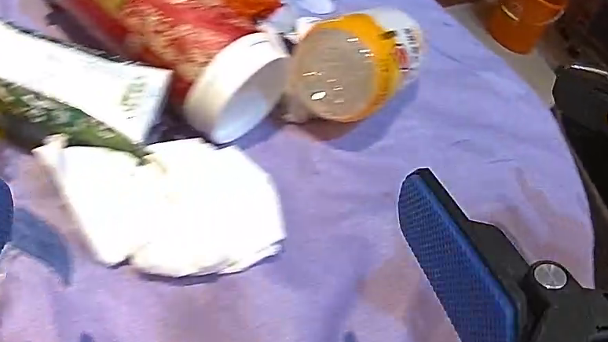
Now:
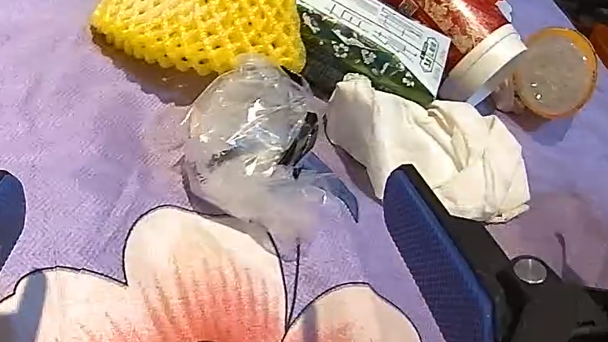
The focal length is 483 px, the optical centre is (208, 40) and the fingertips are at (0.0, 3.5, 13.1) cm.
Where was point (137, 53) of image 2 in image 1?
out of view
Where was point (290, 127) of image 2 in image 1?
out of view
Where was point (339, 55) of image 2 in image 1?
[34, 120]
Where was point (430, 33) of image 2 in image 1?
[139, 72]
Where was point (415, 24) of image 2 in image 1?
[122, 66]
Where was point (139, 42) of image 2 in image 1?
out of view
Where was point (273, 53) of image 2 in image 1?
out of view
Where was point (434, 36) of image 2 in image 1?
[144, 74]
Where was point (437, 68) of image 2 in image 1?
[144, 111]
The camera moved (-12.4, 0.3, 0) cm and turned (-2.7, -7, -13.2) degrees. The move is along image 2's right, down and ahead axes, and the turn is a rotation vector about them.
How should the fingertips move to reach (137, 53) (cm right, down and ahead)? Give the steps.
Match in image 1: out of view, so can't triangulate
Depth ≈ 21.9 cm
Right of the camera = (x − centre x) × depth ÷ focal length = (137 − 208) × 21.9 ÷ 483 = -3.2 cm
Down from the camera = (y − centre y) × depth ÷ focal length = (53 − 40) × 21.9 ÷ 483 = 0.6 cm
Offset = (right, down, depth) − fingertips = (-3.2, 0.6, 21.9) − (0.0, 3.5, 13.1) = (-3.2, -2.9, 8.8) cm
Would closing now pinch that exact spot? no
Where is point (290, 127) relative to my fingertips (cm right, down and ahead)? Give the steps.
Match in image 1: out of view, so can't triangulate
Depth ≈ 17.2 cm
Right of the camera = (x − centre x) × depth ÷ focal length = (290 − 208) × 17.2 ÷ 483 = 2.9 cm
Down from the camera = (y − centre y) × depth ÷ focal length = (127 − 40) × 17.2 ÷ 483 = 3.1 cm
Offset = (right, down, depth) − fingertips = (2.9, 3.1, 17.2) − (0.0, 3.5, 13.1) = (2.9, -0.4, 4.1) cm
Would closing now pinch that exact spot? no
